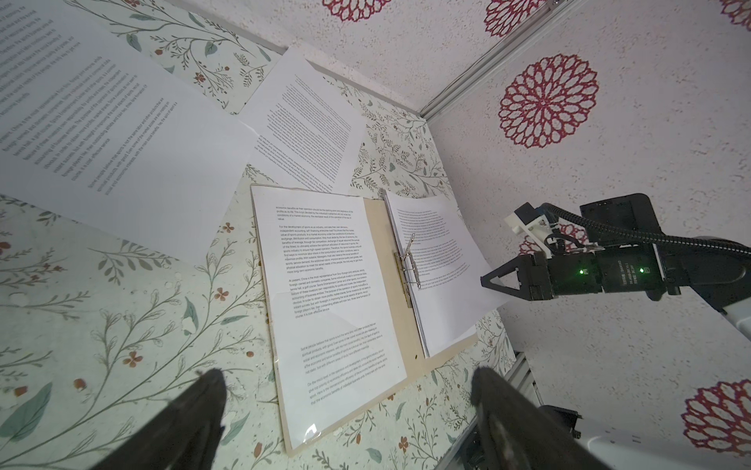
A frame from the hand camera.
### Robot self-check: advance 0.4 m in gripper direction; still short of the sheet at <121, 150>?
No.

### For the next grasp on the tan folder at <418, 364>, shift left or shift right?
right

### how far in front of the tool tip is the tan folder at <418, 364>, along the approach
A rough figure will do.
Roughly 0.24 m ahead of the tips.

### left/right distance from the fingertips to the sheet at <121, 150>
A rough figure will do.
Probably 0.24 m to the left.

